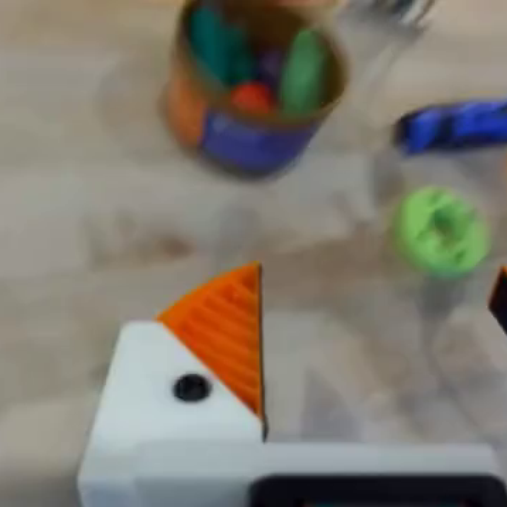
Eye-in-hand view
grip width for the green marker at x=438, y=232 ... 3.5 in
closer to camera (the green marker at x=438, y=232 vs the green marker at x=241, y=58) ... the green marker at x=241, y=58
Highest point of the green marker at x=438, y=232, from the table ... 0.9 in
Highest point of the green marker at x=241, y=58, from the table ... 3.2 in
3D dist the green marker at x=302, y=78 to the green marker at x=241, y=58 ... 2.1 in
